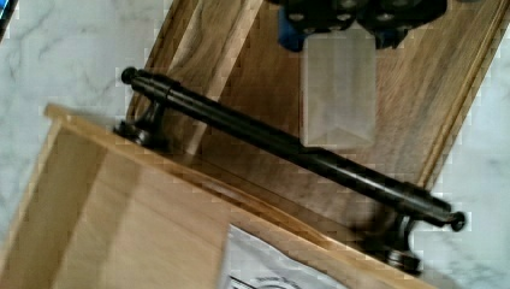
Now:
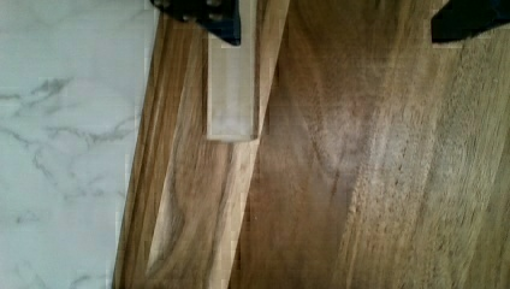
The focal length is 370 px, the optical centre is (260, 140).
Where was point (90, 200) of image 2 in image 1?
[138, 23]
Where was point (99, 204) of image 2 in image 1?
[144, 26]
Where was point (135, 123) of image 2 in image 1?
out of view
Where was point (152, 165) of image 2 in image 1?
out of view
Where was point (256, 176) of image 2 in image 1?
[259, 15]
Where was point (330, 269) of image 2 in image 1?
[295, 88]
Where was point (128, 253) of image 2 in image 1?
[157, 58]
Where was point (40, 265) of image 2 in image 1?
[90, 65]
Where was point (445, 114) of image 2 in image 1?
out of view
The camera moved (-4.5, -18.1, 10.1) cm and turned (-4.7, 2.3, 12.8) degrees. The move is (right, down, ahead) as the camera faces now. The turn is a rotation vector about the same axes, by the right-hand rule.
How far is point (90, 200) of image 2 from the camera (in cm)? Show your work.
In image 1: (138, 23)
Lens distortion: small
Corrected for the turn = (138, 23) rotated by (4.7, -2.3, -12.8) degrees = (90, 20)
Shift in y = 20 - 200 = -180 px
Pixels from centre = 20 - 140 = -120 px
Depth = (focal length * move down - pixels from centre * move ahead) / shift = (370 * (-18.1) - (-120) * 10.1) / (-180) = (-6697 - (-1212)) / (-180) = -5485 / (-180) = 30.5 cm
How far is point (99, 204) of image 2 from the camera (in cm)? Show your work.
In image 1: (144, 26)
Lens distortion: small
Corrected for the turn = (144, 26) rotated by (4.7, -2.3, -12.8) degrees = (97, 22)
Shift in y = 22 - 204 = -182 px
Pixels from centre = 22 - 140 = -118 px
Depth = (focal length * move down - pixels from centre * move ahead) / shift = (370 * (-18.1) - (-118) * 10.1) / (-182) = (-6697 - (-1191.8)) / (-182) = -5505.2 / (-182) = 30.2 cm
